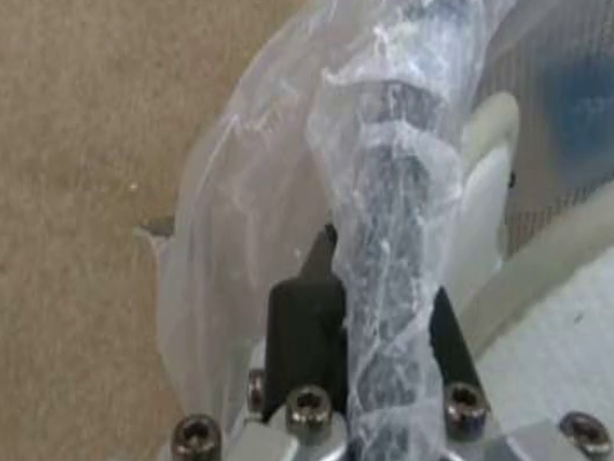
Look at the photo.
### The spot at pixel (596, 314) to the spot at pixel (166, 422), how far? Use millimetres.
About 300 mm

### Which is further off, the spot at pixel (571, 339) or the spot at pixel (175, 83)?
The spot at pixel (175, 83)

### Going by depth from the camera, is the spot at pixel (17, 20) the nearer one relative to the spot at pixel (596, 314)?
Nope

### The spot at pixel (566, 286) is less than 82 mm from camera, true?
Nope

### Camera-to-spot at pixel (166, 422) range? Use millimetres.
About 379 mm

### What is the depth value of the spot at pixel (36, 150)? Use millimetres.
About 433 mm

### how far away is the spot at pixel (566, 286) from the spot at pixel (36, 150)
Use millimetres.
About 401 mm

